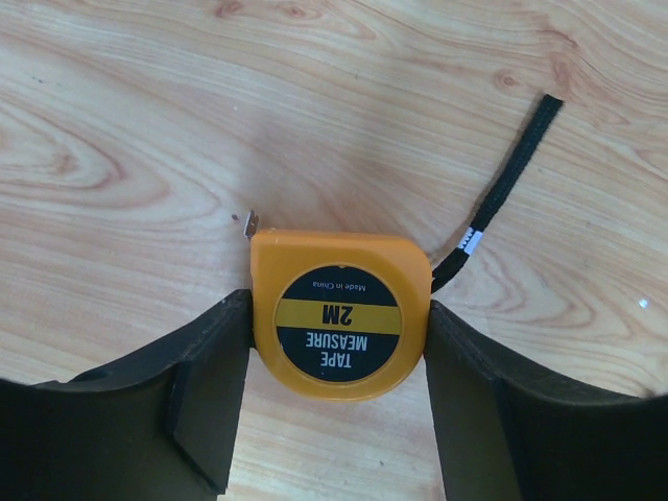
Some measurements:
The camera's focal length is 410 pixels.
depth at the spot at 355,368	13.5cm.
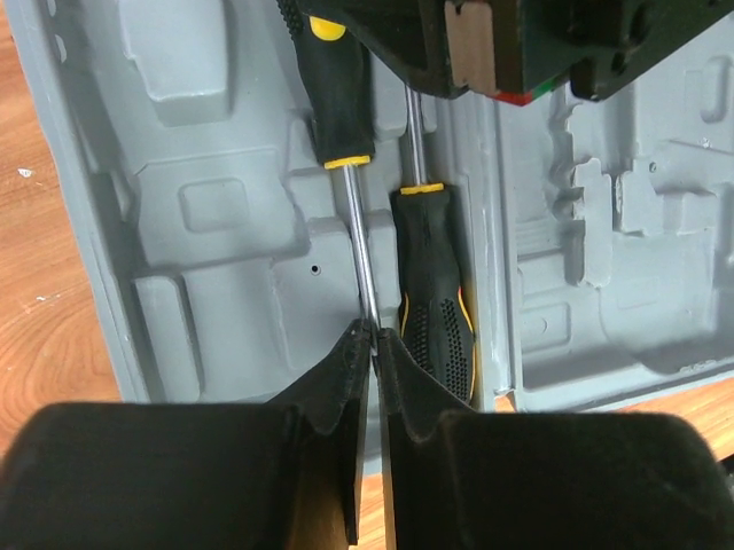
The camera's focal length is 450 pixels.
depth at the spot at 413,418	7.4cm.
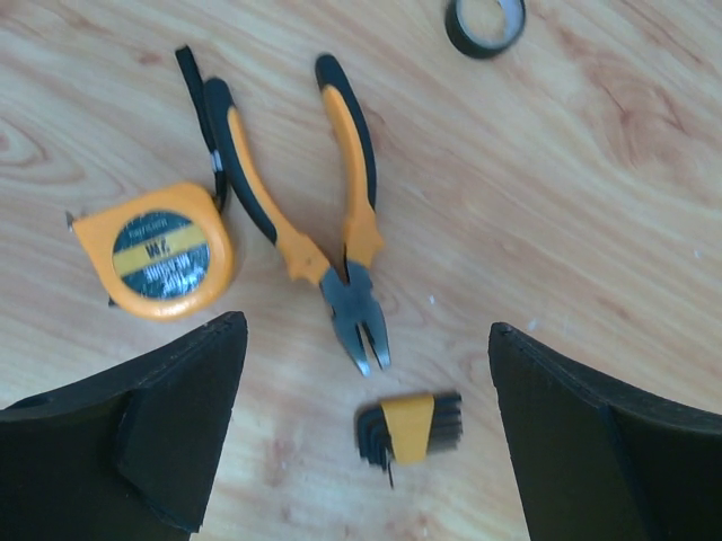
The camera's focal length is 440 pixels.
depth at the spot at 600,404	8.1cm.
